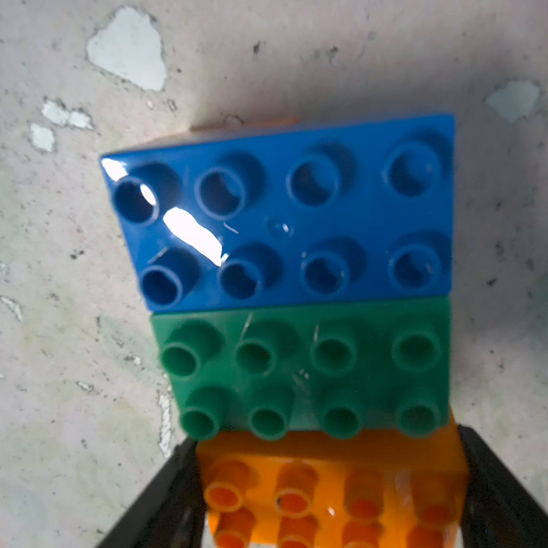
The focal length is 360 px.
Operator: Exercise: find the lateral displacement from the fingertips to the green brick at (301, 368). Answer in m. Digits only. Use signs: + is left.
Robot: +0.005
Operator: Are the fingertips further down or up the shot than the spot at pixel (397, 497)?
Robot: up
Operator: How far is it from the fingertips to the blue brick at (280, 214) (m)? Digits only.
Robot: 0.063
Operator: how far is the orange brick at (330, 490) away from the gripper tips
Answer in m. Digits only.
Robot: 0.013
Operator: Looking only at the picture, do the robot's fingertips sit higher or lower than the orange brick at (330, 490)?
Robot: higher
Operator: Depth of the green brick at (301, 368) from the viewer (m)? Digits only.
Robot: 0.076
